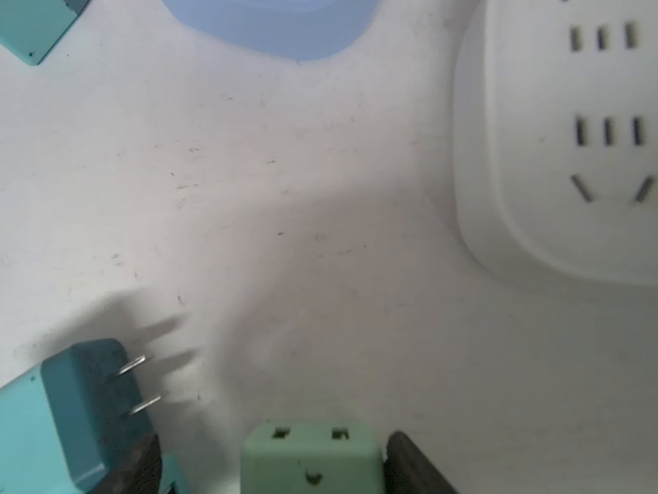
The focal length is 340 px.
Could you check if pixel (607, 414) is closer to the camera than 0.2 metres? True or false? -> True.
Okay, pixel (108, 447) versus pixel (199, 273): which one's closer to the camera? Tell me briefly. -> It's pixel (108, 447).
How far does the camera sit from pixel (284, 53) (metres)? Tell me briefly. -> Approximately 0.132 metres.
